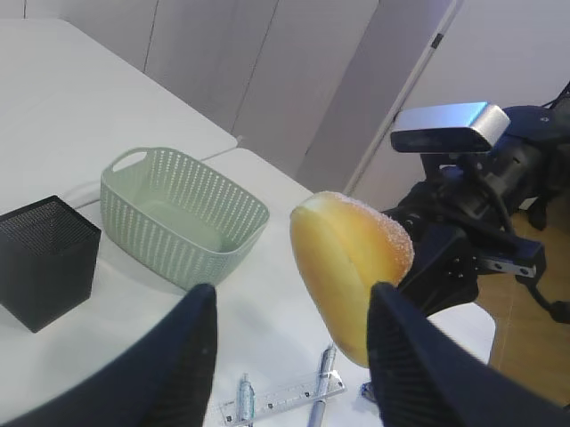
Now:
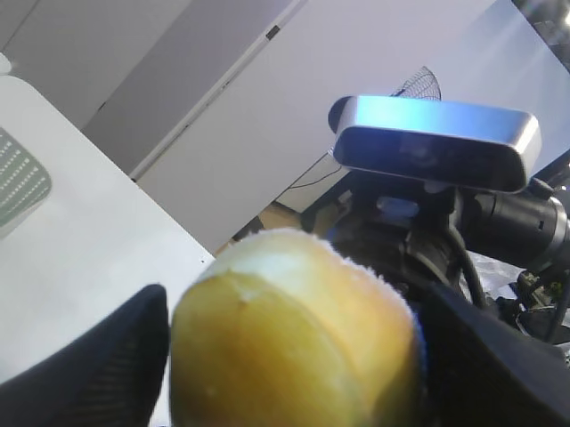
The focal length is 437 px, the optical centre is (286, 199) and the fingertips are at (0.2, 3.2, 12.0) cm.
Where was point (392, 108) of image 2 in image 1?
[417, 118]
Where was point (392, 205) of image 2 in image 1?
[448, 169]
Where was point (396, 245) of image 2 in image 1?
[431, 193]
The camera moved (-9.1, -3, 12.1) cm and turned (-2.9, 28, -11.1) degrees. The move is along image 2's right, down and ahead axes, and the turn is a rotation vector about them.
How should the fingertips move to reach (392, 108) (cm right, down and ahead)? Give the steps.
Match in image 1: (417, 118)
Lens distortion: small
Corrected for the turn = (417, 118) rotated by (2.9, -28, 11.1) degrees = (215, 103)
Shift in x = 215 - 392 = -177 px
Pixels from centre = 215 - 286 = -71 px
Depth = (focal length · move right - pixels from centre · move ahead) / shift = (437 · (-9.1) - (-71) · 12.1) / (-177) = (-3976.7 - (-859.1)) / (-177) = -3117.6 / (-177) = 17.6 cm
Right of the camera = (x - centre x) · depth / focal length = (392 - 286) · 17.6 / 437 = 4.3 cm
Down from the camera = (y - centre y) · depth / focal length = (108 - 199) · 17.6 / 437 = -3.7 cm
From the fingertips = (right, down, depth) - fingertips = (4.3, -3.7, 17.6) - (0.2, 3.2, 12.0) = (4.1, -6.9, 5.6) cm
Between the fingers? no
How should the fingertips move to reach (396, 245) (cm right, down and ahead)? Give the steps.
Match in image 1: (431, 193)
Lens distortion: small
Corrected for the turn = (431, 193) rotated by (2.9, -28, 11.1) degrees = (214, 178)
Shift in x = 214 - 396 = -182 px
Pixels from centre = 214 - 286 = -72 px
Depth = (focal length · move right - pixels from centre · move ahead) / shift = (437 · (-9.1) - (-72) · 12.1) / (-182) = (-3976.7 - (-871.2)) / (-182) = -3105.5 / (-182) = 17.1 cm
Right of the camera = (x - centre x) · depth / focal length = (396 - 286) · 17.1 / 437 = 4.3 cm
Down from the camera = (y - centre y) · depth / focal length = (245 - 199) · 17.1 / 437 = 1.8 cm
From the fingertips = (right, down, depth) - fingertips = (4.3, 1.8, 17.1) - (0.2, 3.2, 12.0) = (4.1, -1.4, 5.1) cm
Between the fingers? no
